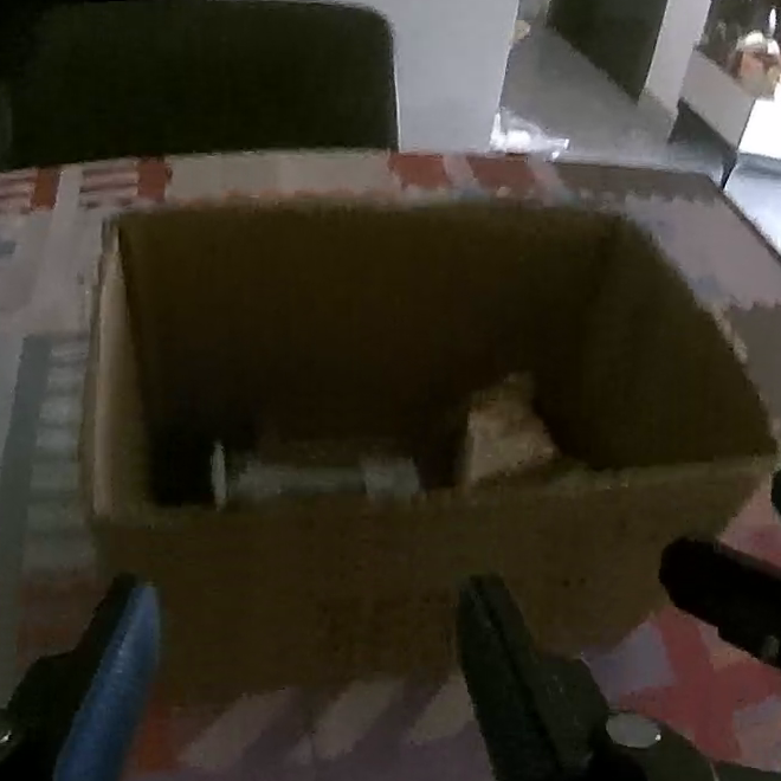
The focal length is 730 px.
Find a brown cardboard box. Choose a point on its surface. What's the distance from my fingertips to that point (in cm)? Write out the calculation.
Where the fingertips would meet: at (306, 598), depth ≈ 13.1 cm
Brown cardboard box: at (305, 322), depth ≈ 33.2 cm
Ahead = object depth − fingertip depth = 33.2 − 13.1 = 20.1 cm
Right of the fingertips ≈ 0.0 cm
Down from the fingertips ≈ -7.4 cm
Straight-line distance = √(ahead² + right² + down²) = √(20.1² + 0.0² + (-7.4)²) = 21.4 cm
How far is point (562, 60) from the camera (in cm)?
280.5
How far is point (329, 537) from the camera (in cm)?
20.4
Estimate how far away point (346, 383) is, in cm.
36.2
